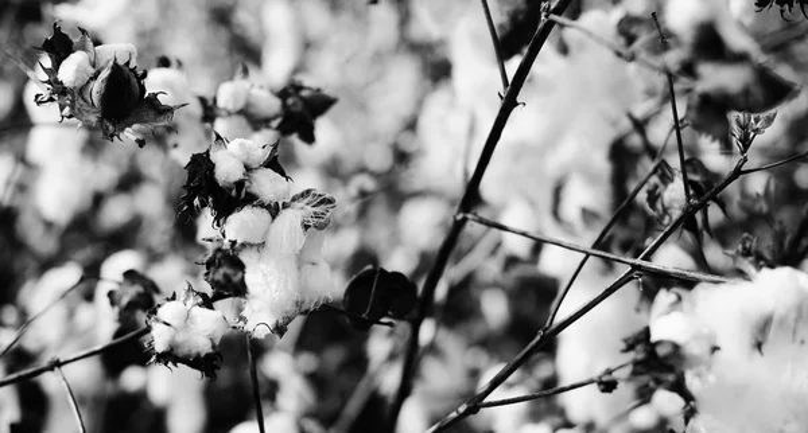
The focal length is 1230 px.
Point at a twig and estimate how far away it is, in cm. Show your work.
Location: (603, 254)
Endpoints: (463, 217), (733, 281)
Size in pixels = sqrt((733 - 463)^2 + (281 - 217)^2) = 277 px
Real size: about 14.0 cm
Depth = focal length * real size / size in pixels = 1230 * 14.0 / 277 = 62.2 cm
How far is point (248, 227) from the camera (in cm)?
60.2
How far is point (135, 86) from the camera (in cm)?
62.9
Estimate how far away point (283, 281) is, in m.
0.613
